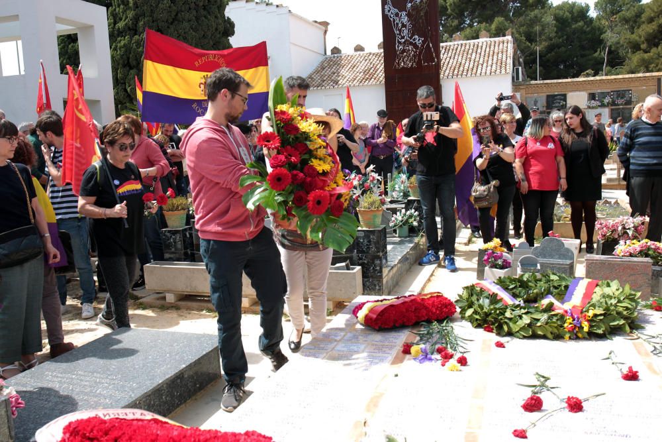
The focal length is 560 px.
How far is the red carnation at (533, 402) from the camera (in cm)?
255.9
